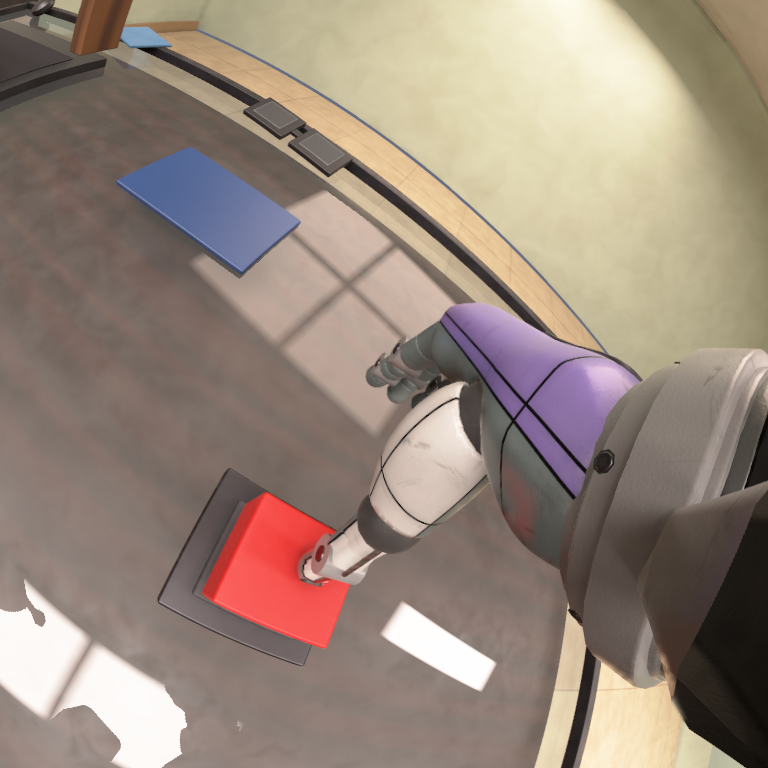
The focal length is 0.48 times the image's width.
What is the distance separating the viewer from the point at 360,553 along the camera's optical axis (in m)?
0.11

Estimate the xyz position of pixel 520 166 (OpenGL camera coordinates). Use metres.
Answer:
(1.251, 1.993, -2.786)

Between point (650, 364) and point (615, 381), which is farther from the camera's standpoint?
point (650, 364)

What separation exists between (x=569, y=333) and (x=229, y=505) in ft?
11.84

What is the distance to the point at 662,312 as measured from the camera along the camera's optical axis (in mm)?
3239

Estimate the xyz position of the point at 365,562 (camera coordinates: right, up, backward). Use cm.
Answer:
(-0.6, -6.0, -11.3)

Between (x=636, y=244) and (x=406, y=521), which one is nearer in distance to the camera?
(x=406, y=521)

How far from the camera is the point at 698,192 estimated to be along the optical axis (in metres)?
2.21

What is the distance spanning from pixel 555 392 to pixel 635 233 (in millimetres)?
3954

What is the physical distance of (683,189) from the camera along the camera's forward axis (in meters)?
2.27

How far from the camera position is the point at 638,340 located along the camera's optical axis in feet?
11.81

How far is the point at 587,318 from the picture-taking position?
3.67m

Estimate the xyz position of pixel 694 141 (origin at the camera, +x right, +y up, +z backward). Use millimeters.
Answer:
(2789, 2178, -1908)

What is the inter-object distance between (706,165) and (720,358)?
405.8 centimetres

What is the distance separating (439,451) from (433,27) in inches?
143.14

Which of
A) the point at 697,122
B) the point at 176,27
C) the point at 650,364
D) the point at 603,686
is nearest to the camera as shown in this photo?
the point at 603,686

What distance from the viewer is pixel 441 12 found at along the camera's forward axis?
1909 mm

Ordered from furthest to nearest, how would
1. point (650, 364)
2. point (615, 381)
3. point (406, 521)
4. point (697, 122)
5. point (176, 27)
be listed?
1. point (650, 364)
2. point (176, 27)
3. point (697, 122)
4. point (406, 521)
5. point (615, 381)

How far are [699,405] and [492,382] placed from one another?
0.05 m

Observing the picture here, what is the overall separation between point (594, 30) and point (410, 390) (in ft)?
11.93

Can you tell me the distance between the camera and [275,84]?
2327mm

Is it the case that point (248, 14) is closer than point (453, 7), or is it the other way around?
point (453, 7)

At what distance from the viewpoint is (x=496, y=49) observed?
2.05m
